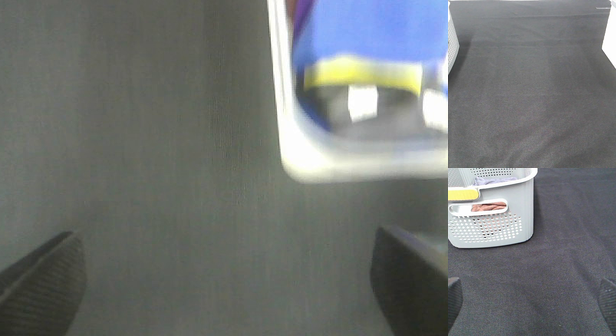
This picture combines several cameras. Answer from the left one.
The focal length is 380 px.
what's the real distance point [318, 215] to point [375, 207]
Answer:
6.5 centimetres
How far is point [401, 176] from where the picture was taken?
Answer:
43.8 centimetres
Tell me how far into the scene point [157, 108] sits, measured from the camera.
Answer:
48.0 centimetres
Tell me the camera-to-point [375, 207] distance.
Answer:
43.7 centimetres
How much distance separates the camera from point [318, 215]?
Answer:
44.1 centimetres
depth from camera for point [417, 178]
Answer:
43.7 centimetres
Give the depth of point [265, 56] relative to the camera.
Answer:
47.9 centimetres
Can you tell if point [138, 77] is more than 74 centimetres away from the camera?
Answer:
Nope
